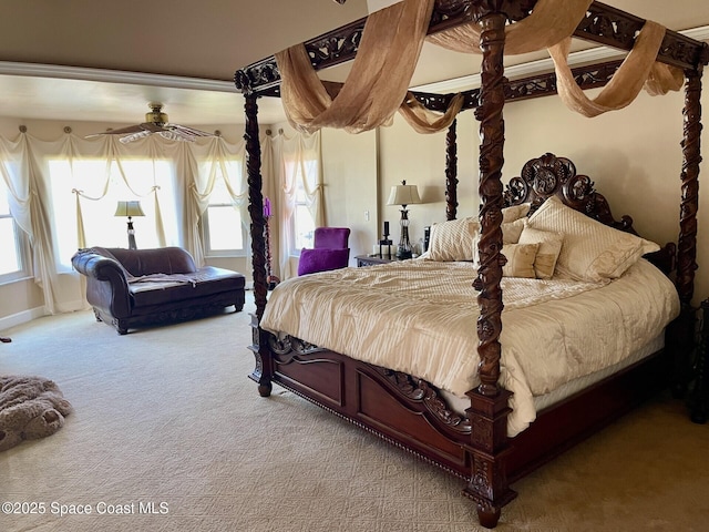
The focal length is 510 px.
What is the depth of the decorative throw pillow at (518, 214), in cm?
438.3
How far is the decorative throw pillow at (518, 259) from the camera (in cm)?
368.0
